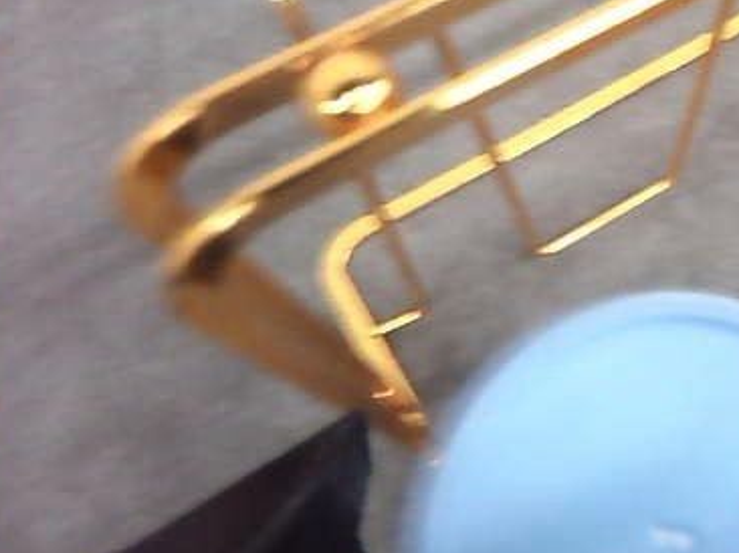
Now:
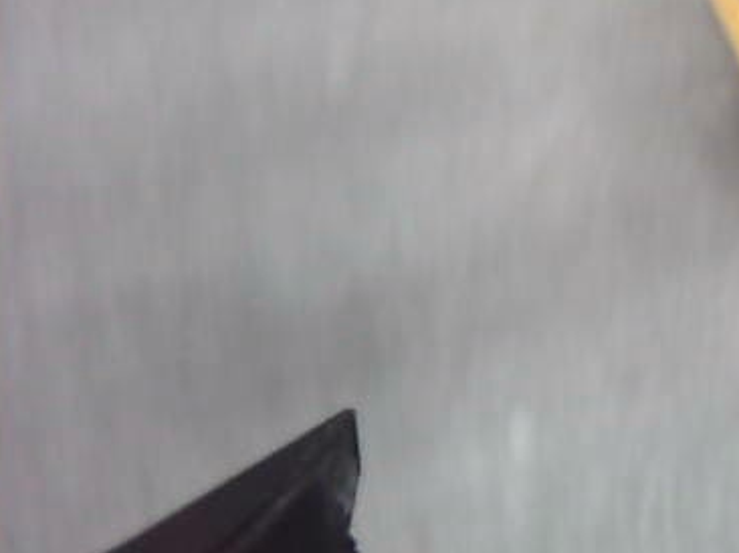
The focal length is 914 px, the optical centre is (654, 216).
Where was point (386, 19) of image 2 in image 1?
out of view
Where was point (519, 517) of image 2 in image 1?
out of view
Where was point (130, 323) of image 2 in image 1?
out of view
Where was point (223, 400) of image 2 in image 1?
out of view
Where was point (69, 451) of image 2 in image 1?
out of view
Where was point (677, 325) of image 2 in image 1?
out of view
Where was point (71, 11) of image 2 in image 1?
out of view
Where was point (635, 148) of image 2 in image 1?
out of view
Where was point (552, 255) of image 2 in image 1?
out of view
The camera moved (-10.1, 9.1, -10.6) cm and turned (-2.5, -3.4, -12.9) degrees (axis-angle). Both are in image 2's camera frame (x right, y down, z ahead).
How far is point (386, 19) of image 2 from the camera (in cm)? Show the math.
In image 1: out of view, so can't triangulate
Depth ≈ 35.9 cm
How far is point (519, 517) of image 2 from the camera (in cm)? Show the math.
In image 1: out of view, so can't triangulate
Depth ≈ 30.3 cm
